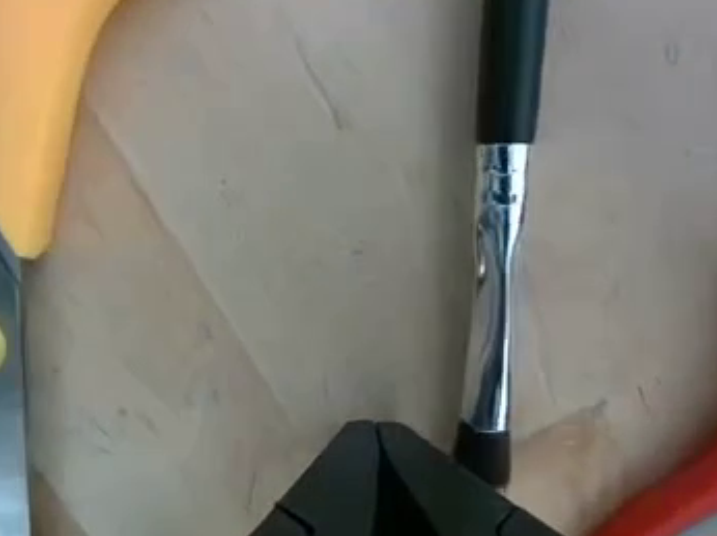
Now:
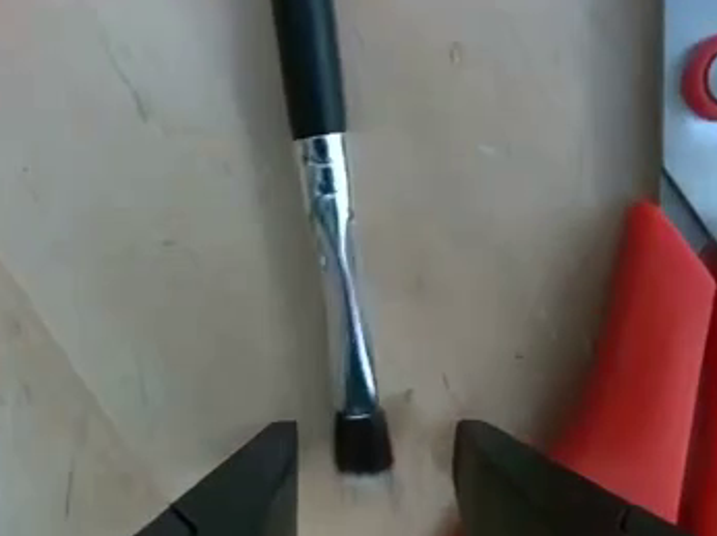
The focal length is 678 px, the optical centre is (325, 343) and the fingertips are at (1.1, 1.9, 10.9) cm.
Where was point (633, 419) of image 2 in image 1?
out of view
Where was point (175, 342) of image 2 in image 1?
[355, 349]
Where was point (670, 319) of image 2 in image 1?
out of view
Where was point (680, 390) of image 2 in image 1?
out of view
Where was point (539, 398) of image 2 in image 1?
out of view
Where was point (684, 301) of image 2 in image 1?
out of view
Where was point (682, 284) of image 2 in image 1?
out of view
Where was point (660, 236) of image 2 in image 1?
out of view
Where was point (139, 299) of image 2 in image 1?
[324, 307]
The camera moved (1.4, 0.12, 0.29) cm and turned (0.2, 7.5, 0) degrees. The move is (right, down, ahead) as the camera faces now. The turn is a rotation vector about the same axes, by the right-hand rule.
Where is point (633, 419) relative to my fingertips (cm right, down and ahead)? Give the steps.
Same point in image 1: out of view, so can't triangulate
Estimated depth ~ 9.8 cm
Right of the camera = (x - centre x) * depth / focal length = (633 - 325) * 9.8 / 678 = 4.5 cm
Down from the camera = (y - centre y) * depth / focal length = (419 - 343) * 9.8 / 678 = 1.1 cm
Offset = (right, down, depth) - fingertips = (4.5, 1.1, 9.8) - (1.1, 1.9, 10.9) = (3.4, -0.8, -1.1) cm
Is that point where the fingertips would close? maybe
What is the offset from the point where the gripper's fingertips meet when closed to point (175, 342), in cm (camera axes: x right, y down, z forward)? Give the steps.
Same point in image 1: (355, 349)
Lens distortion: small
Without the rotation = (355, 349) rotated by (-0.2, -7.5, 0) degrees = (266, 351)
Parallax in x = 266 - 175 = 91 px
Pixels from centre = 266 - 325 = -59 px
Depth = (focal length * move right - pixels from centre * move ahead) / parallax = (678 * 1.4 - (-59) * 0.29) / 91 = (949.2 - (-17.11)) / 91 = 966.31 / 91 = 10.6 cm
Right of the camera = (x - centre x) * depth / focal length = (175 - 325) * 10.6 / 678 = -2.3 cm
Down from the camera = (y - centre y) * depth / focal length = (342 - 343) * 10.6 / 678 = 0.0 cm
Offset = (right, down, depth) - fingertips = (-2.3, 0.0, 10.6) - (1.1, 1.9, 10.9) = (-3.4, -1.9, -0.3) cm
Is that point where the fingertips would close? no
